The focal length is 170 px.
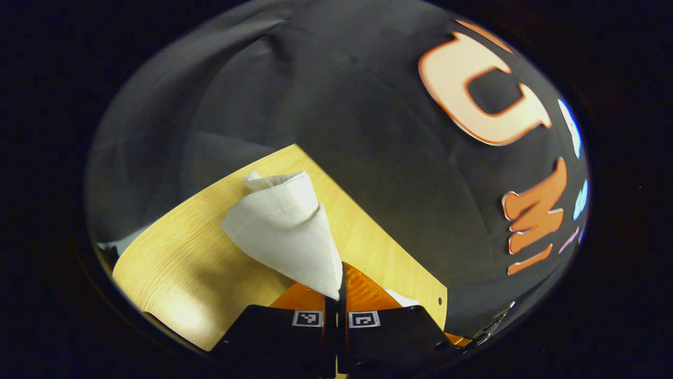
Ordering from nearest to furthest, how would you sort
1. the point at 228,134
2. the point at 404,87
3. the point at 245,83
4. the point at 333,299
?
the point at 333,299 → the point at 404,87 → the point at 245,83 → the point at 228,134

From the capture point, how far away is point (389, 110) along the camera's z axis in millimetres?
247

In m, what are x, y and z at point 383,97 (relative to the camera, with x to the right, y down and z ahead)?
(0.080, -0.184, 0.234)

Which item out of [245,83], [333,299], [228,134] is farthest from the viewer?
[228,134]

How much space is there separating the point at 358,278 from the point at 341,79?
32.7 centimetres

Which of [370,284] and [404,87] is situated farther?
[404,87]

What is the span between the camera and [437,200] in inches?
12.89

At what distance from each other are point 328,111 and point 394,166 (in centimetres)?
17.6

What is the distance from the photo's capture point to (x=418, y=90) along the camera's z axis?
0.671ft

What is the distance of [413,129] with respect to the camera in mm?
256

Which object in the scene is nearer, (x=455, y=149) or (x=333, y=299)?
(x=333, y=299)

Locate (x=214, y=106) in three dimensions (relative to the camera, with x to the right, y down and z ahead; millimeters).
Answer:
(-363, -294, 337)

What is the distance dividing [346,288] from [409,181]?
0.285 metres

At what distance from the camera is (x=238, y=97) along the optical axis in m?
0.313

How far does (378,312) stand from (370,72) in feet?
1.084

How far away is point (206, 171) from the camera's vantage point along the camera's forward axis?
0.389m

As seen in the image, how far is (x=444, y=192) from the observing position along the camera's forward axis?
0.311 m

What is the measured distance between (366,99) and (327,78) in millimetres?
87

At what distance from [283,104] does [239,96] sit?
5.70 inches

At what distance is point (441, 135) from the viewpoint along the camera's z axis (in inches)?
9.60

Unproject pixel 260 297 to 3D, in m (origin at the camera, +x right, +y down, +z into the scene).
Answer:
(-0.106, 0.165, 0.173)

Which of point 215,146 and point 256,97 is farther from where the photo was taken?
point 215,146

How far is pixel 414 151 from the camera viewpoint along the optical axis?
281 millimetres
